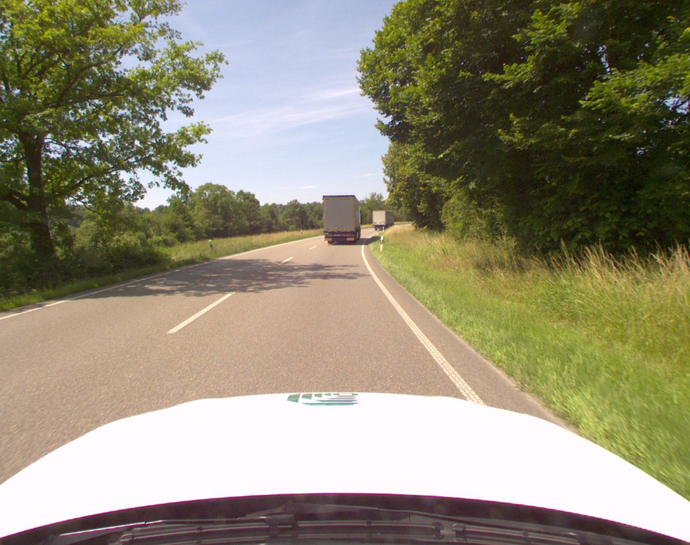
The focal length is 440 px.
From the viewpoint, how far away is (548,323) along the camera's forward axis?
6.97 meters

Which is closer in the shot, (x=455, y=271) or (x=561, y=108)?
(x=561, y=108)

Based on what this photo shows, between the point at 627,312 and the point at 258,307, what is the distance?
19.3 ft

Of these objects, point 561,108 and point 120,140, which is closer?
point 561,108

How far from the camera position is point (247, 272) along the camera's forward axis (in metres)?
15.1

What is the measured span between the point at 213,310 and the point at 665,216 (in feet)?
30.0

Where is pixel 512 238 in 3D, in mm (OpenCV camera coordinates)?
(6301, -1341, 17118)

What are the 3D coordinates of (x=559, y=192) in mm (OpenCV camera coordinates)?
(5278, -1995, 11174)

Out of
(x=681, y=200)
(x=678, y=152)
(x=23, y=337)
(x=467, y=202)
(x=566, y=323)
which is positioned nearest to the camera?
(x=23, y=337)

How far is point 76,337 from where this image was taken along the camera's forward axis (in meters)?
6.26

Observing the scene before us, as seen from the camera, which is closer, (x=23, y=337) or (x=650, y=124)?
(x=23, y=337)

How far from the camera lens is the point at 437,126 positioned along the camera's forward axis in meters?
11.5

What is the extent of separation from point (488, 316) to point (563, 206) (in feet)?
20.1

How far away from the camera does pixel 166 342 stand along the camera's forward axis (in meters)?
5.94

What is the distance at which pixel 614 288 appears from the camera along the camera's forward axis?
682cm

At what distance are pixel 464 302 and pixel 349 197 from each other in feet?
86.5

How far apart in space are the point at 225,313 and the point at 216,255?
16.2 m

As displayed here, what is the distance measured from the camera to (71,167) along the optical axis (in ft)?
52.0

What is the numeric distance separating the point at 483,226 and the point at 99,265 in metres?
15.0

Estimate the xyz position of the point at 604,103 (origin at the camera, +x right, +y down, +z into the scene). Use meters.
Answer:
(4.04, -2.62, 6.93)

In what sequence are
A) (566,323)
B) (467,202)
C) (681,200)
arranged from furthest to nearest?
(467,202), (681,200), (566,323)

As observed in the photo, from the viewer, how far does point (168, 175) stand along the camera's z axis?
1912cm

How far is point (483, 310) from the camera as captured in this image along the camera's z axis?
291 inches
